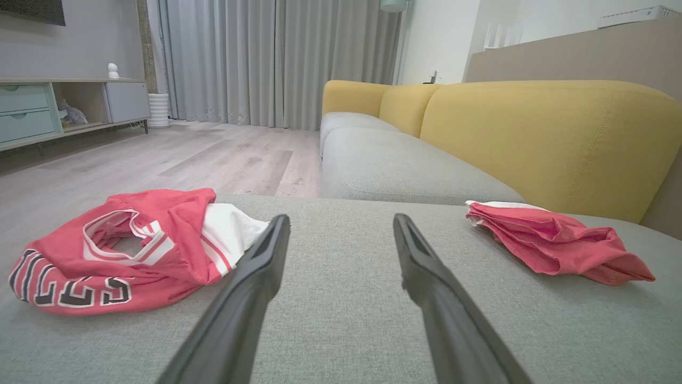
Seen from the camera, pixel (245,31) lies at a depth of 3.18 meters.
Between pixel (138,36) and pixel (415,153), the distance is 3.44 meters.
Between pixel (415,153) and pixel (138,36), the greater distance from the camera belongs to pixel (138,36).
A straight line from pixel (411,109) to pixel (163,69) would be 3.24 meters long.
Looking through the camera, pixel (346,183) is about 0.72 meters away.
The depth at pixel (323,39) is 3.31 meters.
